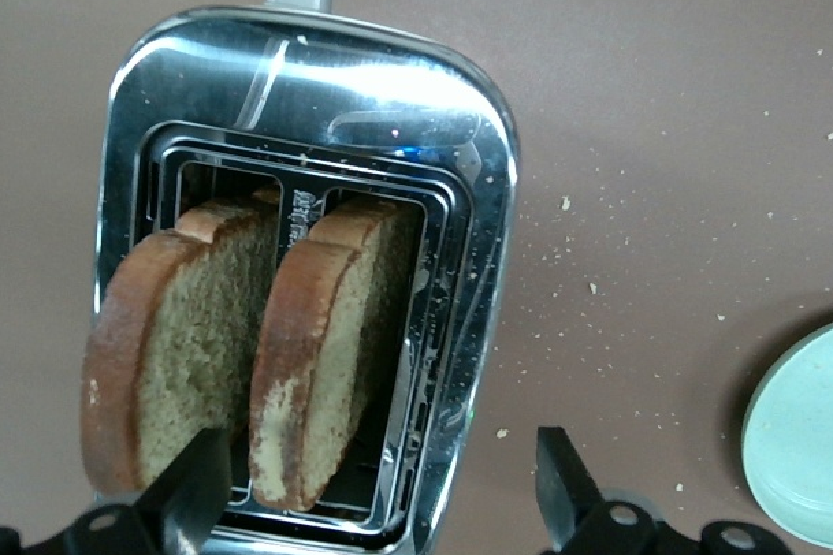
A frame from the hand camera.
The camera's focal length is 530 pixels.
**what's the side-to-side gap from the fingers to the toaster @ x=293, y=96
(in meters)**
left by 0.031 m

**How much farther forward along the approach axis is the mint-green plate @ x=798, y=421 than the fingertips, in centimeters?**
~22.7 cm

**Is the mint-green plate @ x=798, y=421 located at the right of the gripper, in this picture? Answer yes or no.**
yes

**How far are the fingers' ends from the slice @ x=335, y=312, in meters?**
~0.043 m

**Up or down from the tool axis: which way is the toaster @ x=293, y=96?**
up

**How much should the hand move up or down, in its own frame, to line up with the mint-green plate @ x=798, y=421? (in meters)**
down by 0.096 m

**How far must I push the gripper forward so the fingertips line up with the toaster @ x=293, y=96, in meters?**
~0.022 m

